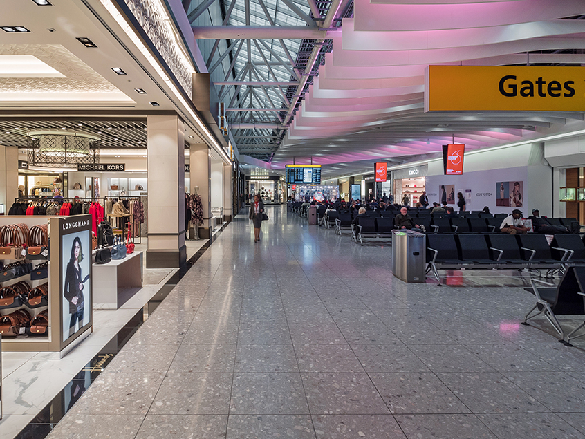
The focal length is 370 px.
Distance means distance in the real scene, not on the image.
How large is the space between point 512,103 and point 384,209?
13.9 meters

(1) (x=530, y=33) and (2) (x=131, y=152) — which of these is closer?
(1) (x=530, y=33)

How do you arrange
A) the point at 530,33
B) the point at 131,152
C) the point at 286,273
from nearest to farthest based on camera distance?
the point at 530,33
the point at 286,273
the point at 131,152

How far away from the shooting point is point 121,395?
3286 millimetres

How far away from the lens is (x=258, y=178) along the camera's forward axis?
52.6 meters

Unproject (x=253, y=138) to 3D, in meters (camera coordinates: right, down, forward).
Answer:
(-4.18, -8.54, 38.62)

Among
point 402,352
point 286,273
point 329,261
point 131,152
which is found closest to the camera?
point 402,352

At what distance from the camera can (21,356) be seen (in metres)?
4.01

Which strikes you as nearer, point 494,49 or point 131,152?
point 494,49

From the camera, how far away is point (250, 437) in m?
2.75

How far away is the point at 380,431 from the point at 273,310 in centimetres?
305

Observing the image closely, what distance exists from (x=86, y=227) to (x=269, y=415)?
318cm

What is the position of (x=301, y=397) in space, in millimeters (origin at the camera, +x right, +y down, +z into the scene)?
(63, 1502, 3302)

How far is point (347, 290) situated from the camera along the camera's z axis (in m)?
6.97

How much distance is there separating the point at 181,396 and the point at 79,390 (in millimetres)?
947

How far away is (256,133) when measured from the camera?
37092 mm

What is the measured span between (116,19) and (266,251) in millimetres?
8644

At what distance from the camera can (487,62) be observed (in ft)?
28.2

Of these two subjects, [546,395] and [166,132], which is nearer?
[546,395]

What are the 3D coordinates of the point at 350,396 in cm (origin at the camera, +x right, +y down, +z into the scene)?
(49, 150, 334)

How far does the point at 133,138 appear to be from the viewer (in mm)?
13821

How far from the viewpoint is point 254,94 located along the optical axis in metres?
26.9

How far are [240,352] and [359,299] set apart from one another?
2746mm
